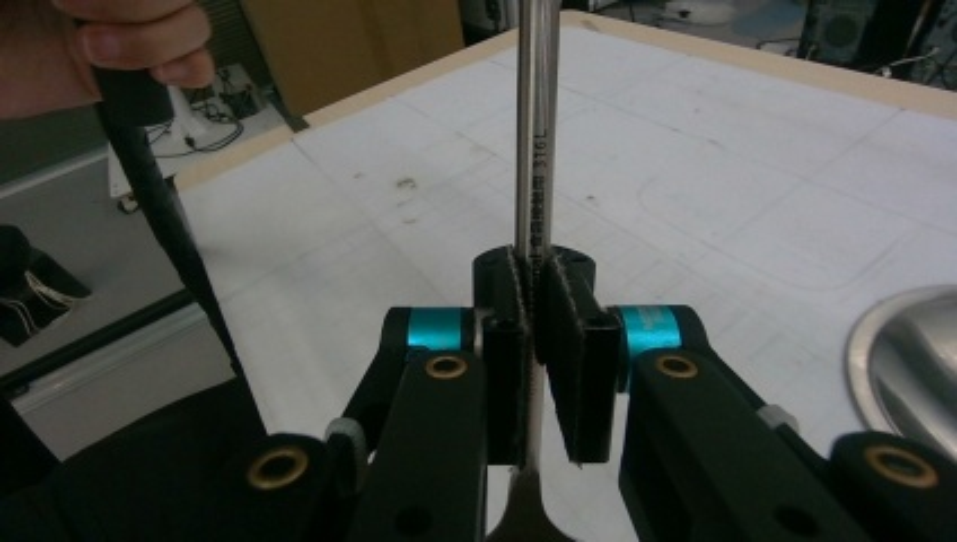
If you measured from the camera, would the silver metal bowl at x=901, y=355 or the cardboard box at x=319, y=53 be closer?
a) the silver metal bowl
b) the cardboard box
a)
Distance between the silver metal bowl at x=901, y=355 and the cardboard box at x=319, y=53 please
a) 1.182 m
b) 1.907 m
b)
